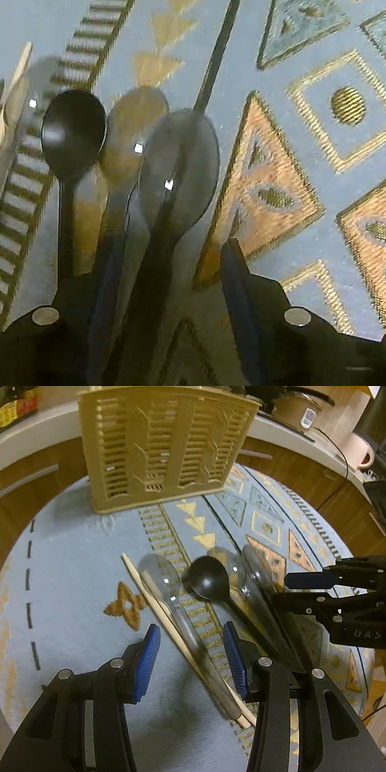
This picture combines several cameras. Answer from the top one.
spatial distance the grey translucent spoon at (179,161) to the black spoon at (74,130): 5.1 cm
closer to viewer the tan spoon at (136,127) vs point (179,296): point (179,296)
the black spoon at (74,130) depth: 15.3 cm
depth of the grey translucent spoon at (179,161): 14.8 cm
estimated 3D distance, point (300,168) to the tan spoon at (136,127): 7.6 cm
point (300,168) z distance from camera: 14.2 cm
